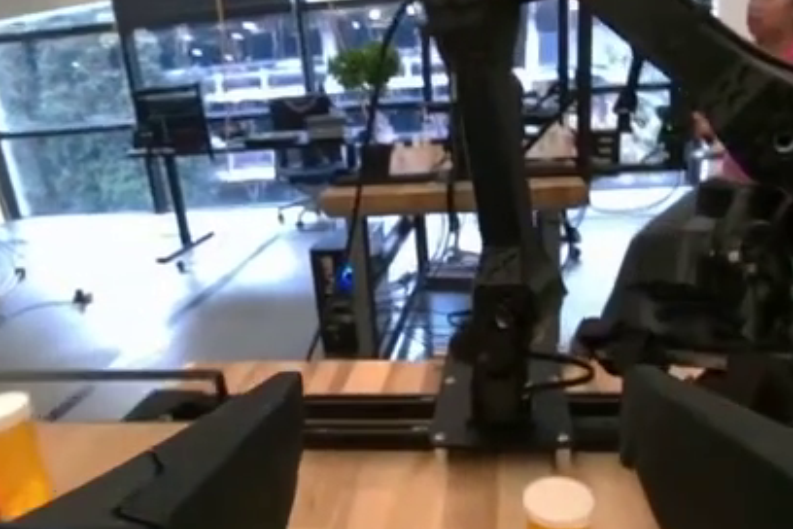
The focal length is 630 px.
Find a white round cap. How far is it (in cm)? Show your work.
Location: (560, 502)
Opposite edges: (523, 502), (593, 502)
Size in the image = 593 - 523 = 70 px
Actual size ≈ 4.5 cm
Depth = focal length × actual size / size in the image = 630 × 4.5 / 70 = 40.5 cm
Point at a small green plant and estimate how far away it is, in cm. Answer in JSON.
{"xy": [348, 69], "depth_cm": 194.3}
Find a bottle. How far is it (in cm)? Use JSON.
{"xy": [12, 489], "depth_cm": 29.0}
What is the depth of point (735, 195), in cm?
42.4
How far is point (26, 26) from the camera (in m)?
4.272
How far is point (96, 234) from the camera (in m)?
4.578
